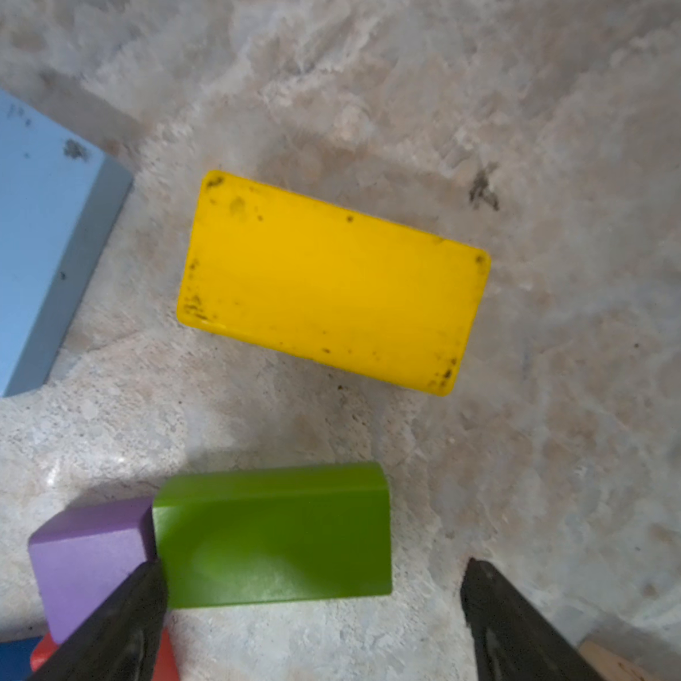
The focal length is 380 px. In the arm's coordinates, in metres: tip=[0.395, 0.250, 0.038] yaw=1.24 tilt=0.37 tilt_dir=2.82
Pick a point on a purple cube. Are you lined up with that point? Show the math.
Purple cube: pixel (89, 552)
Going straight down, the gripper lands at: (308, 570)
Offset right in the image ≈ -0.057 m
Offset up in the image ≈ 0.005 m
Image right, in the arm's axes = (cos(yaw), sin(yaw)) = (cos(1.24), sin(1.24)) = (0.325, 0.946)
Image up, in the arm's axes = (-sin(yaw), cos(yaw)) = (-0.946, 0.325)
Move = offset right × image right + offset up × image up = -0.057 × (0.325, 0.946) + 0.005 × (-0.946, 0.325) = (-0.023, -0.052) m
New position = tip + move = (0.395, 0.250) + (-0.023, -0.052) = (0.372, 0.198) m
Distance to move = √((-0.023)² + (-0.052)²) = 0.057 m
Lined up (within 0.02 m)? 0.057 ≥ 0.02, so no
